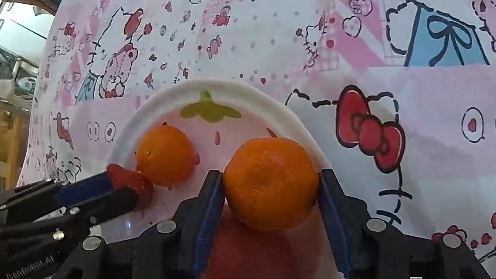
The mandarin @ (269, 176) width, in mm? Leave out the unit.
40
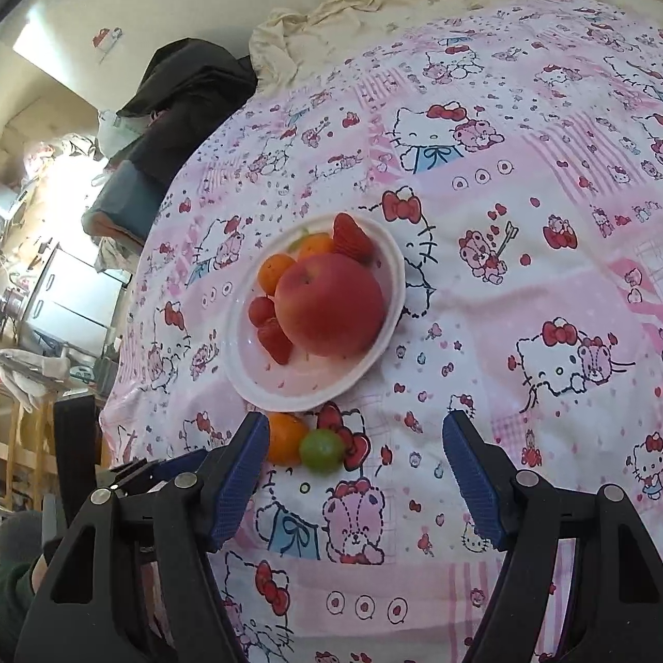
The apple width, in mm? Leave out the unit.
80
